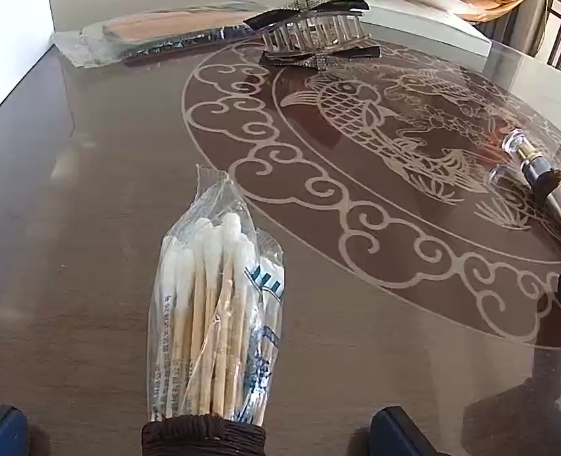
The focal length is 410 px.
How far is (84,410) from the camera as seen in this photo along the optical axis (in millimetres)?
99

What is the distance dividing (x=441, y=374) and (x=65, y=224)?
0.508ft

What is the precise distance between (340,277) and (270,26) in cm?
19.2

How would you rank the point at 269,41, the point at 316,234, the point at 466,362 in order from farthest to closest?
the point at 269,41, the point at 316,234, the point at 466,362

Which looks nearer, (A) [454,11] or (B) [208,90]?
(B) [208,90]

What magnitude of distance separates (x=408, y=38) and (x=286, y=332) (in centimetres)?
40.2

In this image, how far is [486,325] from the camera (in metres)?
0.147

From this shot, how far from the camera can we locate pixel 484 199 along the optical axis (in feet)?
0.679

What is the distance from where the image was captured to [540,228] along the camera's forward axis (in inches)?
7.98

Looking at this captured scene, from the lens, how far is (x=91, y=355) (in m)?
0.112

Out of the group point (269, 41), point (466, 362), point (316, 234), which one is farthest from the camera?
point (269, 41)

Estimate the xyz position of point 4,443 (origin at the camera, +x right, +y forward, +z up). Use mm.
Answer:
(-66, 72, -52)

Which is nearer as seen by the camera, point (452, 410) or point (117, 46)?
point (452, 410)

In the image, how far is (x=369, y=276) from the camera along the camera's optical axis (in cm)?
15.3

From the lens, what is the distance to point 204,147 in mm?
196

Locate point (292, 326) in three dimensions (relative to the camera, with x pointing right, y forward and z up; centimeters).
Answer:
(0.4, 13.2, -3.2)

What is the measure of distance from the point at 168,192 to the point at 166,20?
0.222 meters

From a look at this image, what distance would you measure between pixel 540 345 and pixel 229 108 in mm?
200

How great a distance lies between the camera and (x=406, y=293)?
5.92 inches

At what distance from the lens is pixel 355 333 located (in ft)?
0.440

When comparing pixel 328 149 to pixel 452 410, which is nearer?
pixel 452 410

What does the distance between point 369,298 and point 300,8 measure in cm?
21.8

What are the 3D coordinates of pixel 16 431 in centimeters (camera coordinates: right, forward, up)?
(-6.7, 7.9, -5.2)
